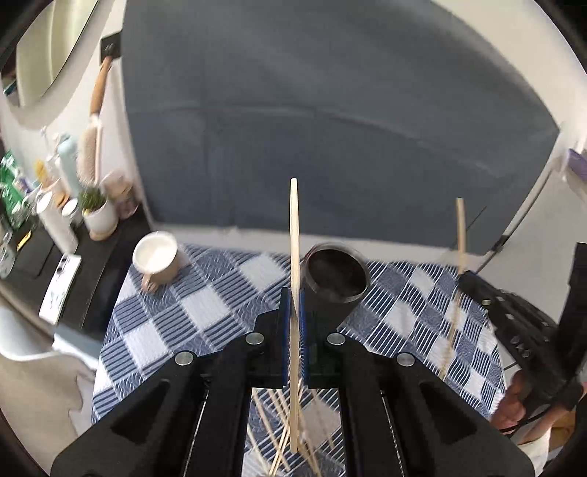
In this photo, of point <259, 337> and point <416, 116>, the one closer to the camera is point <259, 337>.
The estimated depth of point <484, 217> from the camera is 21 in.
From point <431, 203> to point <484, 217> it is 10 in.
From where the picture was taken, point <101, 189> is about 14 in away.
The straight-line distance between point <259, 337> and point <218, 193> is 18 in.
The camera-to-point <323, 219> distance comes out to 21 in.
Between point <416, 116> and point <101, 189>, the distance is 27 in.
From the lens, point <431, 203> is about 20 in away.
